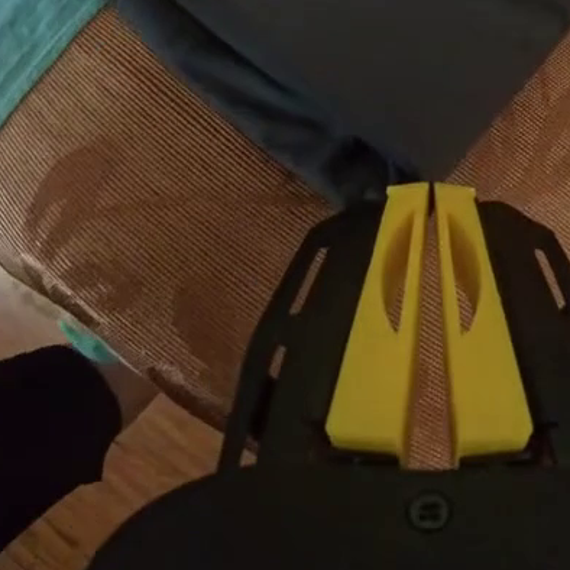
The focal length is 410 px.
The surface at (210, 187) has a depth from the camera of 245 mm.
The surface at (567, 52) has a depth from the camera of 198 mm.
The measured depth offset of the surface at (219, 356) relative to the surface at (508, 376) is 181 mm.
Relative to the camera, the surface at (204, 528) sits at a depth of 56 mm.
